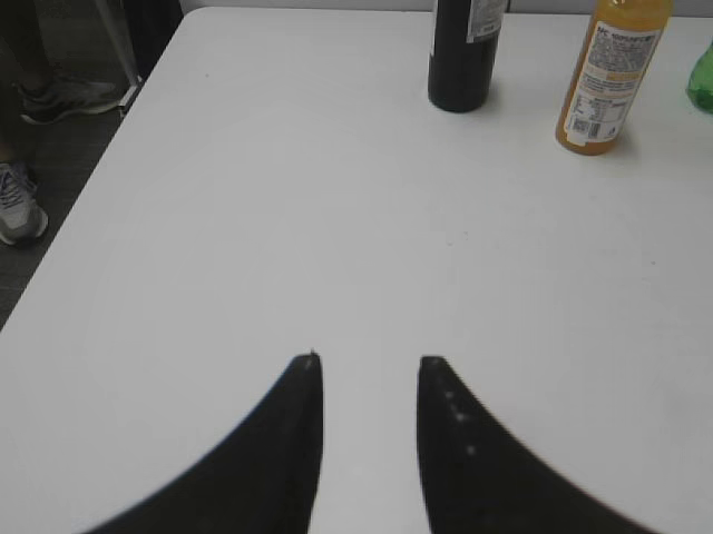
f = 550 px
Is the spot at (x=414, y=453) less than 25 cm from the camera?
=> no
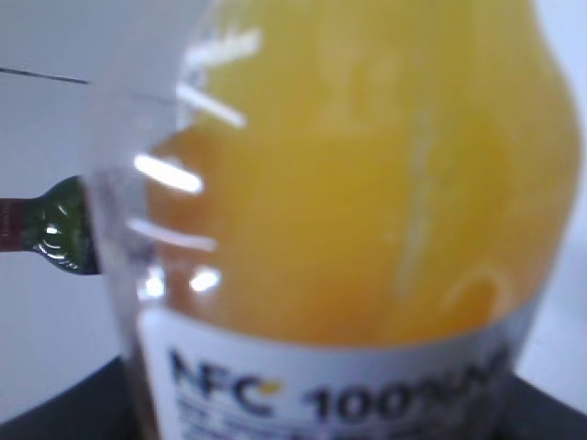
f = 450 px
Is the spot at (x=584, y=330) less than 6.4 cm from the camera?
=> no
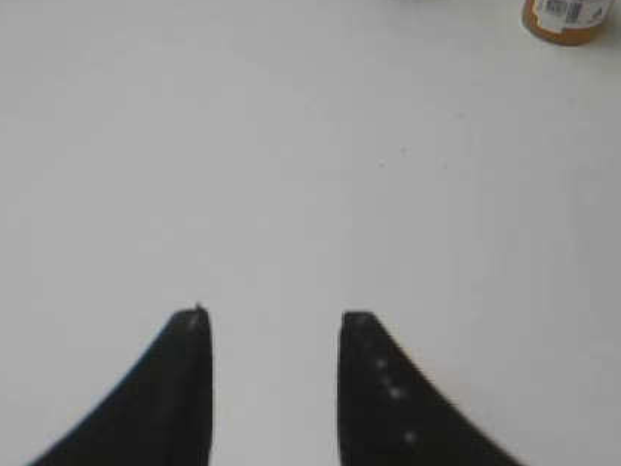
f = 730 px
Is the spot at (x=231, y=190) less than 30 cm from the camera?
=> no
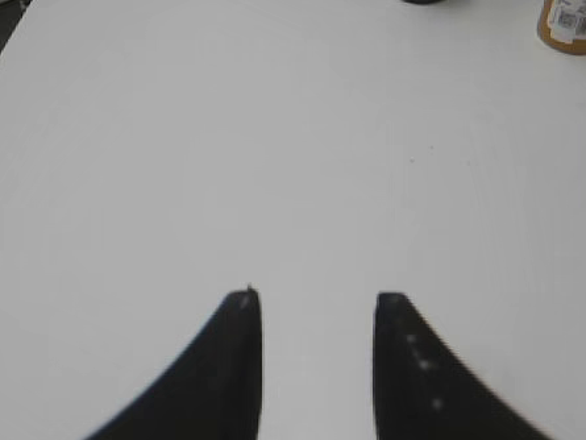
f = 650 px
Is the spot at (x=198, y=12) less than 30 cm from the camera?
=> no
